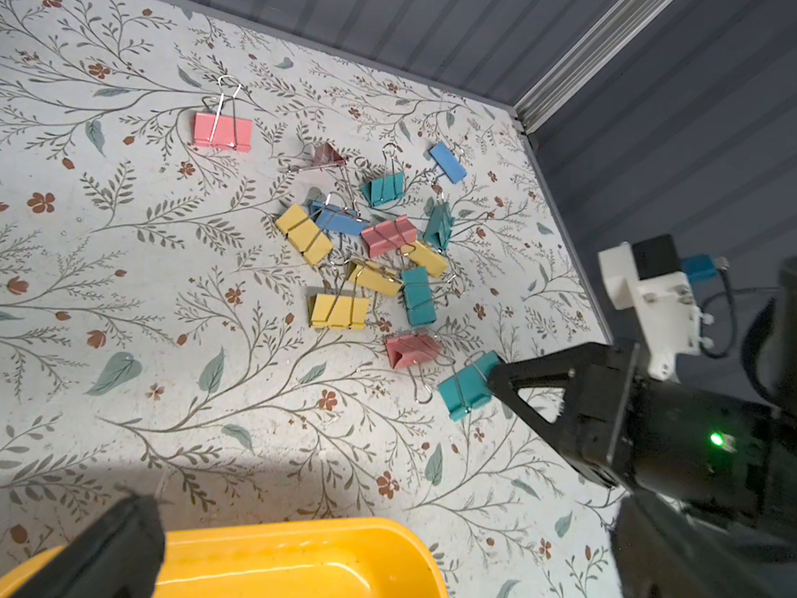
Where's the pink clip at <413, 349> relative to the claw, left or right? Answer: right
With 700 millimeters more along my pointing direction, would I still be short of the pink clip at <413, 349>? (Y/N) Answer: N.
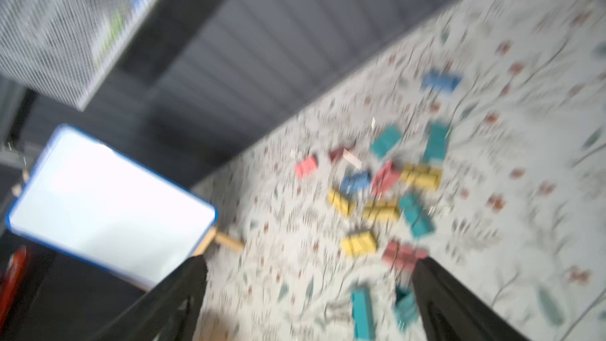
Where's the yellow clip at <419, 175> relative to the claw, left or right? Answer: right
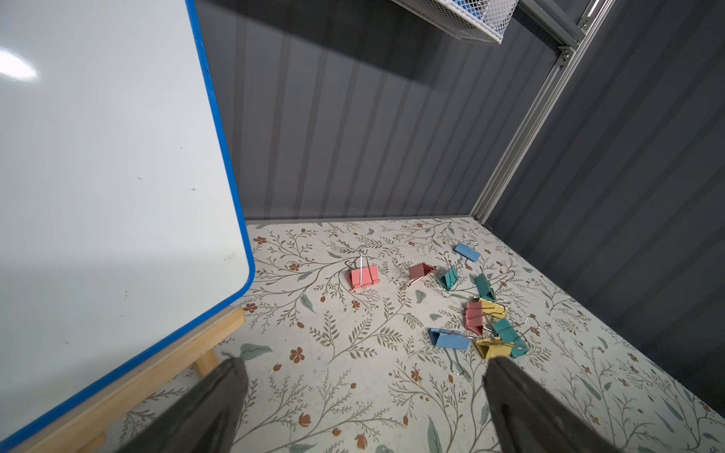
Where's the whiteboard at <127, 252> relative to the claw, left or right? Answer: left
